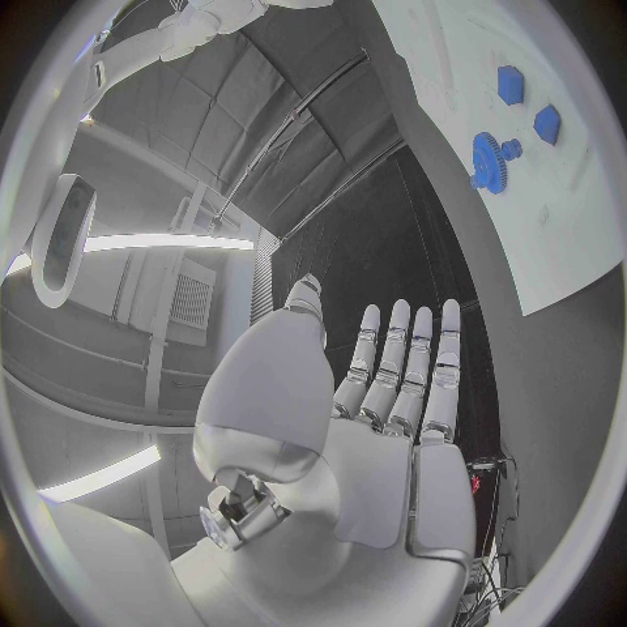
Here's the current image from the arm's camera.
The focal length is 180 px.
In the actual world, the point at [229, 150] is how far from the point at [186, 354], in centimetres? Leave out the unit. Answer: 203.7
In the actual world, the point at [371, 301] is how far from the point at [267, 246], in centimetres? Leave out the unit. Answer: 114.8
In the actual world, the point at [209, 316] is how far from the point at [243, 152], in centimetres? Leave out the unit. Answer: 182.2
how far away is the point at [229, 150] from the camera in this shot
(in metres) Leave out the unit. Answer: 1.013
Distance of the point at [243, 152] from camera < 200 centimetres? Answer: yes
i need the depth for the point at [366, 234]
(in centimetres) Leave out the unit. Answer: 85.1
